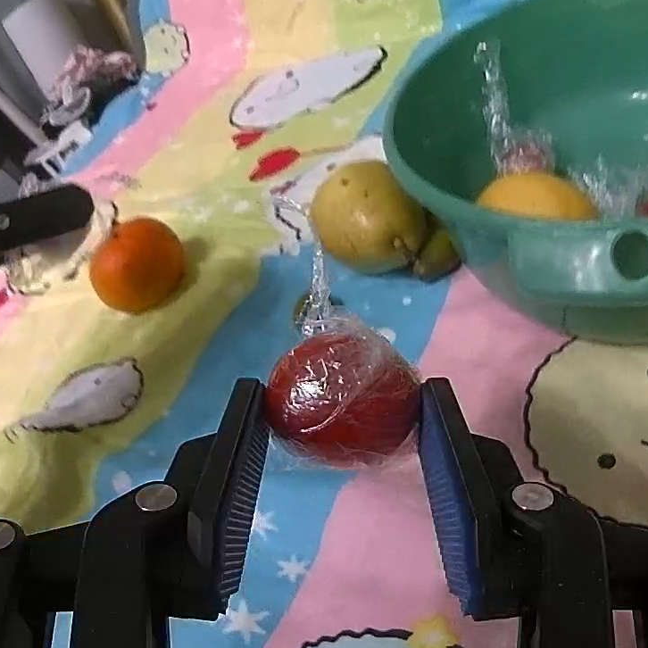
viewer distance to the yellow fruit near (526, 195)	19.7cm
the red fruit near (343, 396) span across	3.3cm
